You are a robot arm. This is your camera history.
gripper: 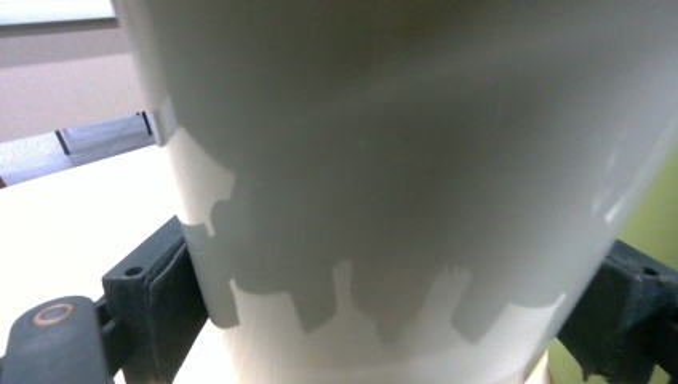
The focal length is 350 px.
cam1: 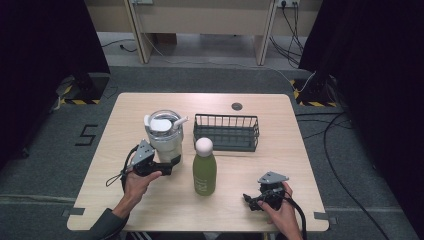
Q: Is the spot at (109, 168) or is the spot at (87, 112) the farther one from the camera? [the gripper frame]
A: The spot at (87, 112) is deeper.
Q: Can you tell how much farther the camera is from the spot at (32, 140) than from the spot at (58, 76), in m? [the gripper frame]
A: The gap is 0.63 m.
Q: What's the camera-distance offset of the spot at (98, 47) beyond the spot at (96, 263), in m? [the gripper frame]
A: 1.04 m behind.
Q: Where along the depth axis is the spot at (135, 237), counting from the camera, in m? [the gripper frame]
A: Maybe 0.27 m.
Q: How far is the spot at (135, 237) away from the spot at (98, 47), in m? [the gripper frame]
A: About 1.38 m apart.
